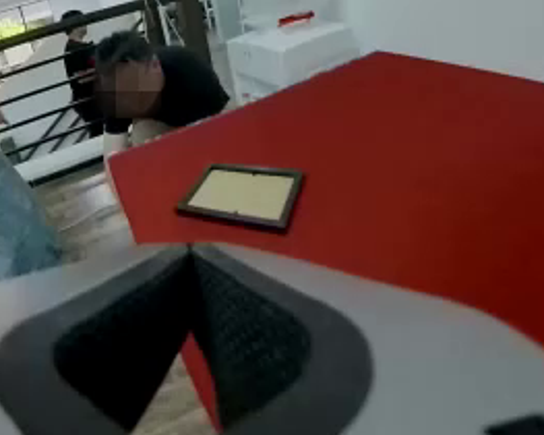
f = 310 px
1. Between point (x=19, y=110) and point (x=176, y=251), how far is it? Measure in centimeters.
approx. 296.1 cm
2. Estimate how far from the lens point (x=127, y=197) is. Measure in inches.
approx. 18.2 in
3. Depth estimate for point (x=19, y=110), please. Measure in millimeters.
approx. 2022 mm
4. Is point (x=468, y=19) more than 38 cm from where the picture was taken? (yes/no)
yes
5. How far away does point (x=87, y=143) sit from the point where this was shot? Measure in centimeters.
approx. 218.0 cm
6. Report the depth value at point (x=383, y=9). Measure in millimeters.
approx. 733 mm
